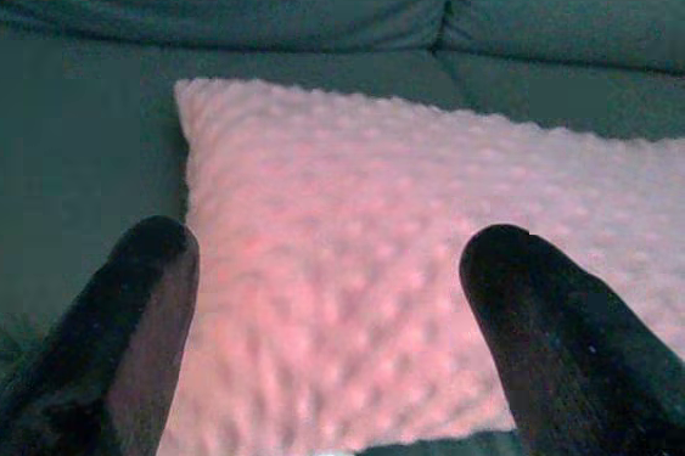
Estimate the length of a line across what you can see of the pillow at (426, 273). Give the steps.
True span ≈ 18.8 cm
Edge pixels: (417, 438), (436, 108)
Span in the image = √((436 - 417)² + (438 - 108)²) = 331 px
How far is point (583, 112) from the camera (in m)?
0.519
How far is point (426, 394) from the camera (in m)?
0.225
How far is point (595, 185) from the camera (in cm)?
27.7
